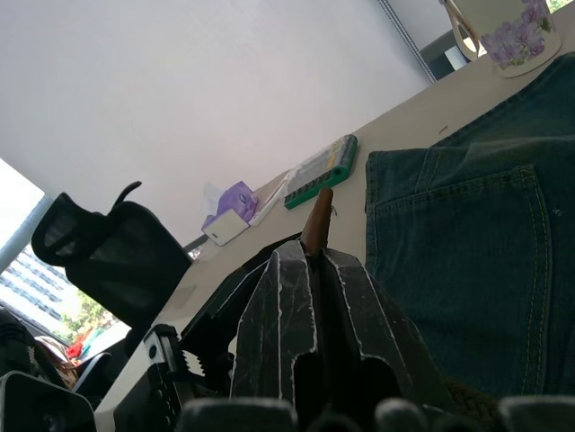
1. Can you tell how far the point at x=73, y=246 is from the camera?
1.04 metres.
2. farther from camera: the point at x=82, y=232 or the point at x=332, y=171?
The point at x=82, y=232.
3. I need to know which of the point at x=180, y=381 and the point at x=501, y=236 is farther from the camera.
The point at x=501, y=236.
4. Please tell me the depth of the point at x=240, y=202 as seen from the camera.
0.77 metres.
5. Camera-to-point at x=174, y=361 range?
0.14 metres.
6. Measure how far the point at x=174, y=361 and the point at x=82, y=232 are from each other.
1.04 metres.
